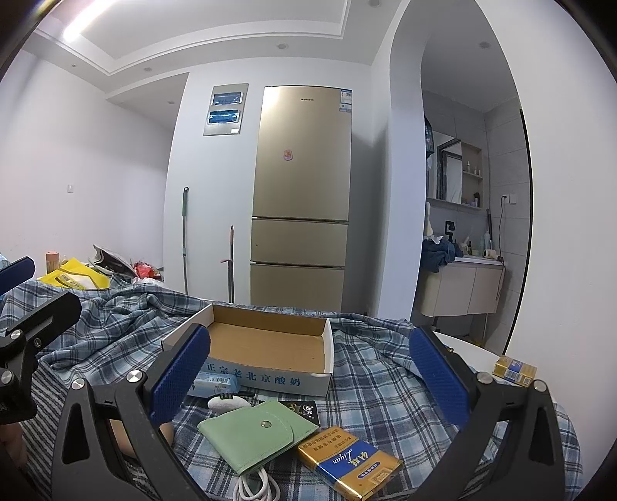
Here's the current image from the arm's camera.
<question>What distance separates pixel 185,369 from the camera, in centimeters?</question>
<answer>Approx. 8.0 cm.</answer>
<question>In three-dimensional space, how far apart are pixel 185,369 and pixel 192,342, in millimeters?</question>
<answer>Approx. 13 mm.</answer>
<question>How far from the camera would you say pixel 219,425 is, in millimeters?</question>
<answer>Approx. 171 mm.</answer>
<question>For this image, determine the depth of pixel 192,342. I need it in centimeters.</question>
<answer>Approx. 9.0 cm.</answer>
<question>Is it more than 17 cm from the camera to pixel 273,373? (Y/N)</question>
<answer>Y.</answer>
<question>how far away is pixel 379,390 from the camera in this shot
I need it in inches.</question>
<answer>Approx. 11.2 in.</answer>
